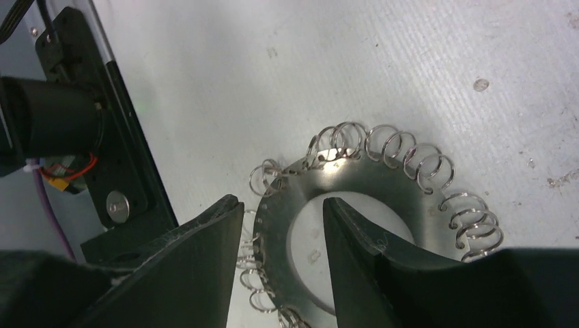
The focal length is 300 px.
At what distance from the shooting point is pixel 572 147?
0.474 ft

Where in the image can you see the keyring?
(382, 184)

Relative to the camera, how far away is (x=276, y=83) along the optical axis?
8.00 inches

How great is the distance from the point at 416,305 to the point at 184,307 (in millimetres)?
51

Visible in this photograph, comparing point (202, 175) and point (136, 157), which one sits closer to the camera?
point (202, 175)

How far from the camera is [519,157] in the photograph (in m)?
0.15

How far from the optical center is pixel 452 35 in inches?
6.26

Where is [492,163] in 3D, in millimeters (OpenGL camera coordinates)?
(111, 0, -158)

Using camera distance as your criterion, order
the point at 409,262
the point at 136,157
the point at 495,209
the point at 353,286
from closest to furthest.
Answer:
the point at 409,262, the point at 353,286, the point at 495,209, the point at 136,157

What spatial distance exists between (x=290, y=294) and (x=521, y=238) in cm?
14.8

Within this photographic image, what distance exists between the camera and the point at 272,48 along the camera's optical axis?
0.20m

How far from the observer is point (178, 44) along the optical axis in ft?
0.77

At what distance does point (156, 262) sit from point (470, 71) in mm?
173

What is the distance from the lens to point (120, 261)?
66 mm

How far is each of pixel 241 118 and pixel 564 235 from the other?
0.20 metres

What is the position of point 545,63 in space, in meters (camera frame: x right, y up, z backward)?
(0.128, 0.049, -0.145)

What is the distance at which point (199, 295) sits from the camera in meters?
0.08

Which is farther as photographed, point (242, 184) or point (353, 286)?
point (242, 184)
